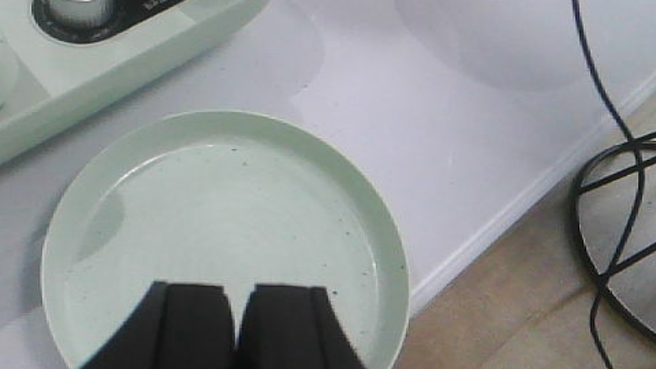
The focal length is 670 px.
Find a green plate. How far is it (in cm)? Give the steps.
Location: (224, 242)
Opposite edges: (45, 236), (403, 252)
Span in pixels = sqrt((403 - 45)^2 + (252 - 236)^2) = 358 px
Real span ≈ 18.5 cm
Distance from the camera = focal length * real span / span in pixels = 670 * 18.5 / 358 = 34.6 cm
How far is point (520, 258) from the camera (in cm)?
134.2
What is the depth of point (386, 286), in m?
0.355
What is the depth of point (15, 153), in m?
0.346
